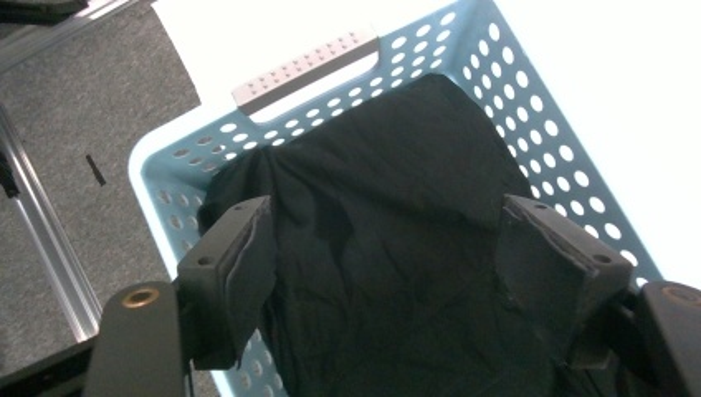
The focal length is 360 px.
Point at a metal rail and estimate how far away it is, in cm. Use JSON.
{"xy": [52, 240], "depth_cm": 90.3}
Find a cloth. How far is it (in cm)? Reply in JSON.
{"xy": [397, 149], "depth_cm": 23.1}
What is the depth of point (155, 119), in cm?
94.5
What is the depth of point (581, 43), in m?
0.260
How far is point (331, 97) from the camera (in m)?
0.217
